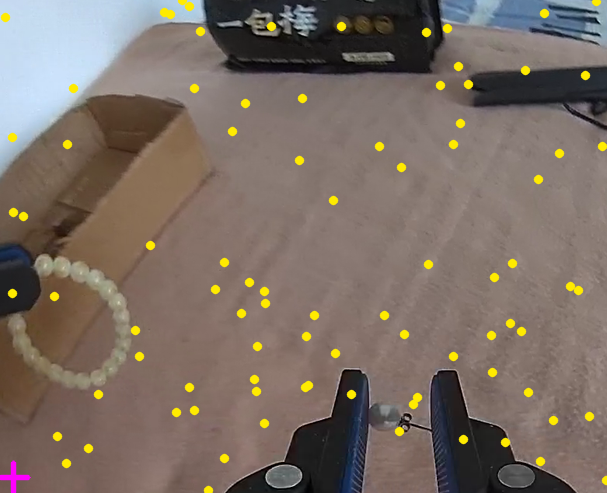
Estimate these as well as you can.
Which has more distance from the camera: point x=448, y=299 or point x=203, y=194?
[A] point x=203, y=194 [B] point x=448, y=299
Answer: [A] point x=203, y=194
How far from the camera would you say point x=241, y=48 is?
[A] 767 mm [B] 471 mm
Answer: [B] 471 mm
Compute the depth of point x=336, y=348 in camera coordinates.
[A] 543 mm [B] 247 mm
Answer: [B] 247 mm
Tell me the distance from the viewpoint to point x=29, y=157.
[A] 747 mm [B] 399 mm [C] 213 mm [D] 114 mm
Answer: [B] 399 mm
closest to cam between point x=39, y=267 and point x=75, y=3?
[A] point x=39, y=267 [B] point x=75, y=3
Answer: [A] point x=39, y=267
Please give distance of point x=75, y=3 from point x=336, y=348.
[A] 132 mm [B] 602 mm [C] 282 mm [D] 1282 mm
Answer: [B] 602 mm
